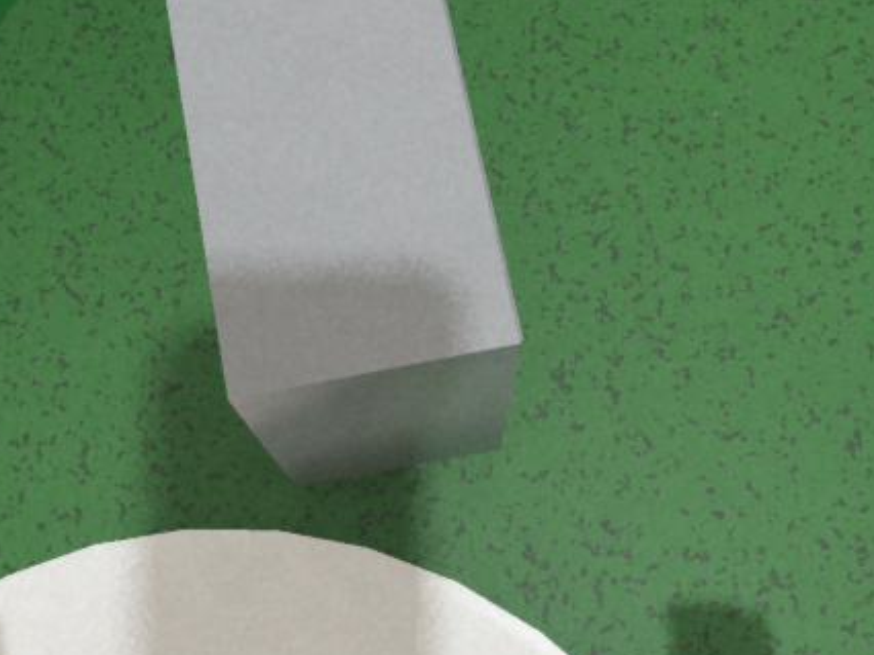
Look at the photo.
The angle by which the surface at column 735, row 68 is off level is 0°.
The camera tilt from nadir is 15°.
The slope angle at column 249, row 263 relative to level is 0°.
